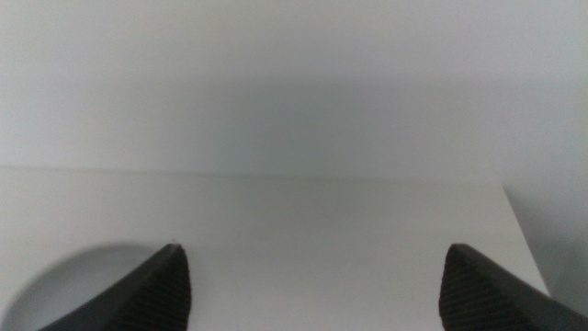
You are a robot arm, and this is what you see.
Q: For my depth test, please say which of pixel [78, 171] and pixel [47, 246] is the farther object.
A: pixel [78, 171]
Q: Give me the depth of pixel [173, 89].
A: 63.2 cm
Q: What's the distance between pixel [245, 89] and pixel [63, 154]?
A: 35.9 cm
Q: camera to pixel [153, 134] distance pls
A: 68.4 cm
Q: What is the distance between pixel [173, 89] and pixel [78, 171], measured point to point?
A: 20.1 cm
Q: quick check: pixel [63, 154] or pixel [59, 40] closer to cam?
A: pixel [59, 40]
